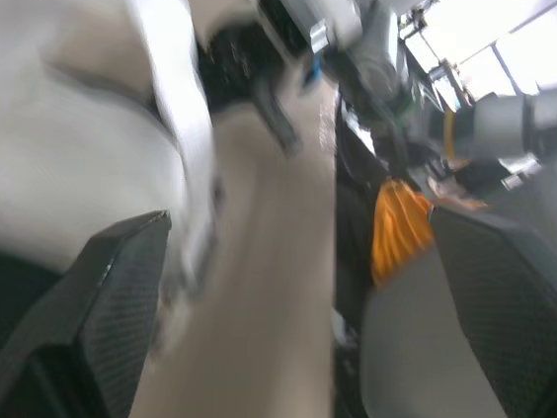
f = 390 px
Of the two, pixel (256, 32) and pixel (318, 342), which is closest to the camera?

I'd say pixel (256, 32).

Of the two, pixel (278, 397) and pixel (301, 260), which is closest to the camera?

I'd say pixel (278, 397).

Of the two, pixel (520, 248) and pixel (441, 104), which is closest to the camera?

I'd say pixel (520, 248).

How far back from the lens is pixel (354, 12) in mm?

187 mm, roughly.

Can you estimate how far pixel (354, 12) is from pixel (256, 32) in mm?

It's about 60 mm.

